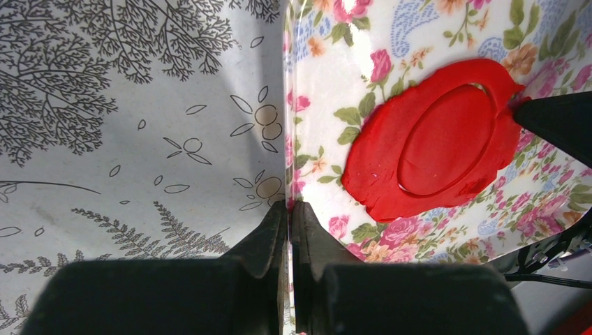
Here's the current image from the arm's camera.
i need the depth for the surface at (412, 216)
Somewhere near 7.6 inches.
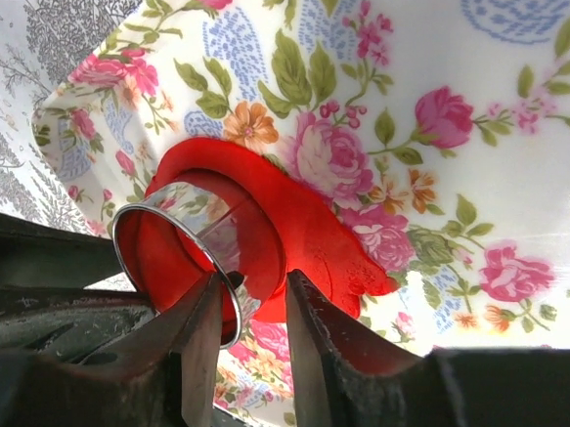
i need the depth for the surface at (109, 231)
Somewhere near 8.9 inches.
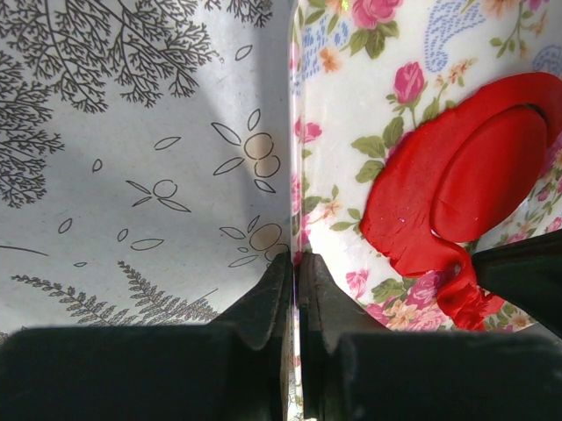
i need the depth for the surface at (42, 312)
Somewhere near 4.9 inches.
